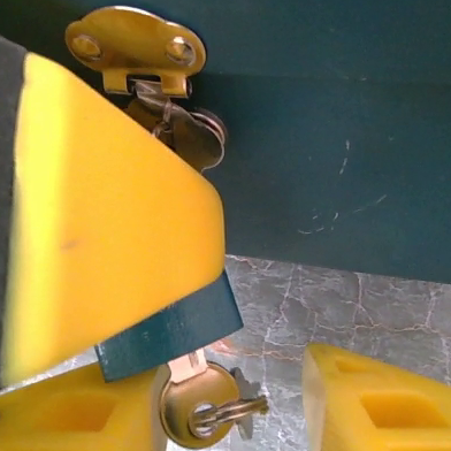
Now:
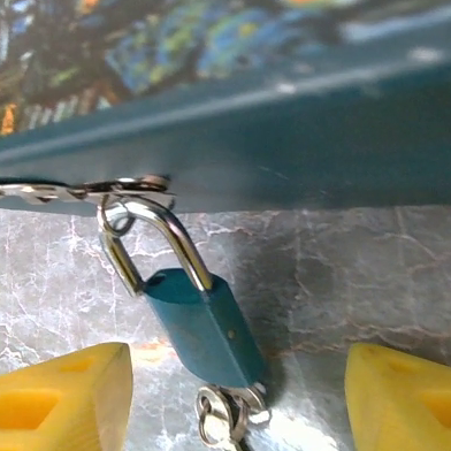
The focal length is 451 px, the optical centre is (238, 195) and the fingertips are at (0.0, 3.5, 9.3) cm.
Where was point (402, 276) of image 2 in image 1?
[351, 328]
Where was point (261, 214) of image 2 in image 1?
[267, 257]
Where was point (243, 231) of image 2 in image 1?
[248, 263]
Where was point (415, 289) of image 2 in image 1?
[356, 338]
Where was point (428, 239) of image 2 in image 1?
[373, 313]
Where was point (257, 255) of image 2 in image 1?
[254, 283]
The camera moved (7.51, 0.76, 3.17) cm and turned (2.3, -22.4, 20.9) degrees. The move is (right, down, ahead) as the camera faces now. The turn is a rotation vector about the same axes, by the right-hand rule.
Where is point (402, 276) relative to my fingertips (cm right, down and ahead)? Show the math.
Match in image 1: (351, 328)
Lens distortion: small
Corrected for the turn = (351, 328) rotated by (-2.3, 22.4, -20.9) degrees = (629, 282)
Parallax in x = 629 - 402 = 227 px
Pixels from centre = 629 - 238 = 391 px
Depth = (focal length * move right - pixels from centre * move ahead) / parallax = (451 * 7.51 - 391 * 3.17) / 227 = (3387.01 - 1239.47) / 227 = 2147.54 / 227 = 9.5 cm
Right of the camera = (x - centre x) * depth / focal length = (402 - 238) * 9.5 / 451 = 3.5 cm
Down from the camera = (y - centre y) * depth / focal length = (276 - 195) * 9.5 / 451 = 1.7 cm
From the fingertips = (right, down, depth) - fingertips = (3.5, 1.7, 9.5) - (0.0, 3.5, 9.3) = (3.5, -1.8, 0.2) cm
Between the fingers? maybe
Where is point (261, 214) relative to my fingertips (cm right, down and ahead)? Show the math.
Match in image 1: (267, 257)
Lens distortion: small
Corrected for the turn = (267, 257) rotated by (-2.3, 22.4, -20.9) degrees = (483, 233)
Parallax in x = 483 - 261 = 222 px
Pixels from centre = 483 - 238 = 245 px
Depth = (focal length * move right - pixels from centre * move ahead) / parallax = (451 * 7.51 - 245 * 3.17) / 222 = (3387.01 - 776.65) / 222 = 2610.36 / 222 = 11.8 cm
Right of the camera = (x - centre x) * depth / focal length = (261 - 238) * 11.8 / 451 = 0.6 cm
Down from the camera = (y - centre y) * depth / focal length = (214 - 195) * 11.8 / 451 = 0.5 cm
From the fingertips = (right, down, depth) - fingertips = (0.6, 0.5, 11.8) - (0.0, 3.5, 9.3) = (0.6, -3.0, 2.5) cm
Between the fingers? no
